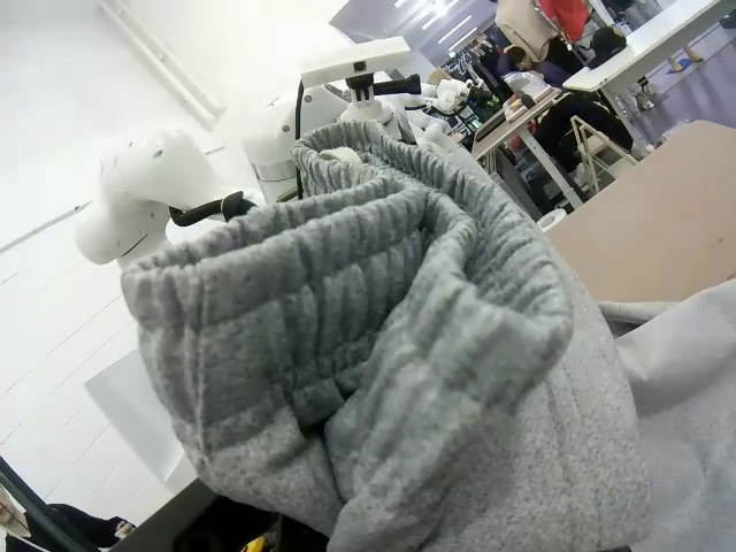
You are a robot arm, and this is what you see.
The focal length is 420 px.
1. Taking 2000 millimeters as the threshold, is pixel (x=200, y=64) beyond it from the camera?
yes
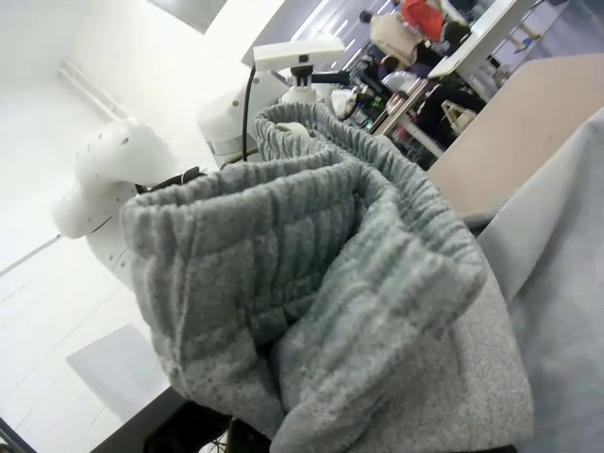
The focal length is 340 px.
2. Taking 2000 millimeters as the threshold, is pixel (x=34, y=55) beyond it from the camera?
yes
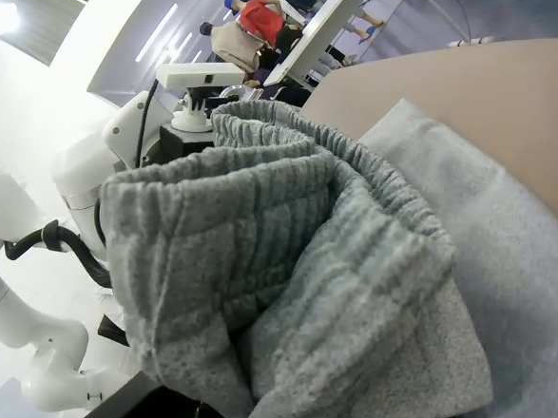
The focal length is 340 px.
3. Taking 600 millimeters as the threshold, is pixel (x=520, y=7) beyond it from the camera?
yes
